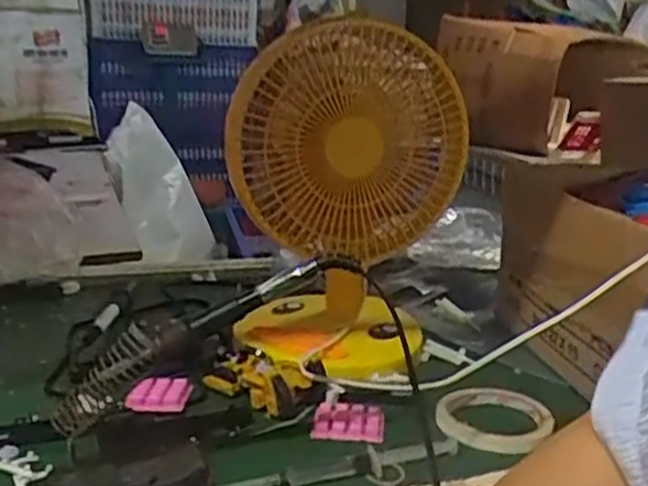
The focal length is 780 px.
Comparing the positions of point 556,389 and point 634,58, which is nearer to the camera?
point 556,389

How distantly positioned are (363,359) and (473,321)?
0.195 meters

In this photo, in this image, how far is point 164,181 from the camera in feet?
7.429

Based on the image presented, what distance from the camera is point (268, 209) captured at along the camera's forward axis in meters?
0.690

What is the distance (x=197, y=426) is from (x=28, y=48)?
57.48 inches

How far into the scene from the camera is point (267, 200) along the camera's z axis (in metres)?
0.688

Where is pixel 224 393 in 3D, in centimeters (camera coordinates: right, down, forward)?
(-8.8, 13.4, 70.2)

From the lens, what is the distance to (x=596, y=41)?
6.265ft

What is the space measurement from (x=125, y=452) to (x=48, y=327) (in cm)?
31.3

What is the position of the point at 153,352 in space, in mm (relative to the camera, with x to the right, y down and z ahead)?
(-118, 76, 551)

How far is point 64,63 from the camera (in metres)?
1.978

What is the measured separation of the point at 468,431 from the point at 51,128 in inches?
65.27

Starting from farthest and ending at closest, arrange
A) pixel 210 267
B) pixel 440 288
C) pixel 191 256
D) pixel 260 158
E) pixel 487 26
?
1. pixel 191 256
2. pixel 487 26
3. pixel 210 267
4. pixel 440 288
5. pixel 260 158

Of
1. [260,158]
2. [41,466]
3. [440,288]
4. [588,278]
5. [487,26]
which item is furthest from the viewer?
[487,26]

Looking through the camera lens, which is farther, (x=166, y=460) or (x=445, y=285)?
(x=445, y=285)

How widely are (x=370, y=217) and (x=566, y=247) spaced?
19.5cm

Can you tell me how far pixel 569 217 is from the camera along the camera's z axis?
72.2cm

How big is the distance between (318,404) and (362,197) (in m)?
0.185

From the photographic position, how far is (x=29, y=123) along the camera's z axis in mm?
1987

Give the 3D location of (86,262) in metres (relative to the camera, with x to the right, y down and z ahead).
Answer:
(-0.306, 0.025, 1.034)

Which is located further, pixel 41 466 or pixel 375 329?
pixel 375 329

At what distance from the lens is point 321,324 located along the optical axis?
32.02 inches

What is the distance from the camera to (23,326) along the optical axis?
84.7cm
